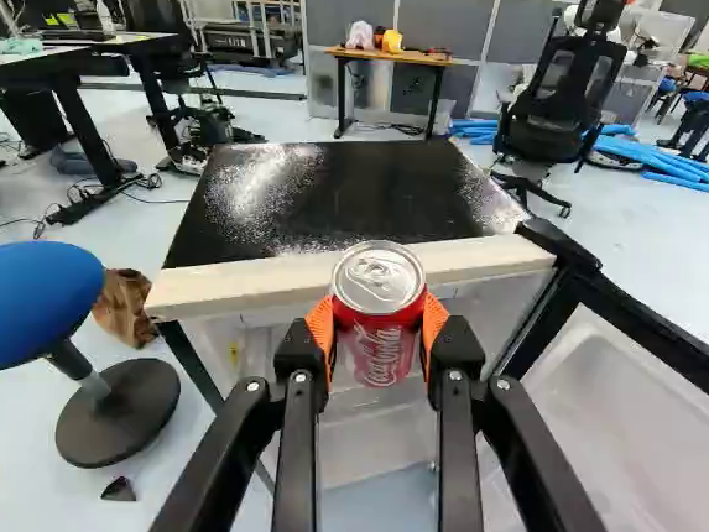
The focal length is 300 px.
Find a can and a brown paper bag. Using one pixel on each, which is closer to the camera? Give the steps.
Can: pixel (379, 283), depth ≈ 16.2 cm
Brown paper bag: pixel (118, 311), depth ≈ 103.0 cm
Compare the depths: 16.2 < 103.0
Answer: can
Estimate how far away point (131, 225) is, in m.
1.594
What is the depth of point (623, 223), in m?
2.010
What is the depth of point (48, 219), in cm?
151.3
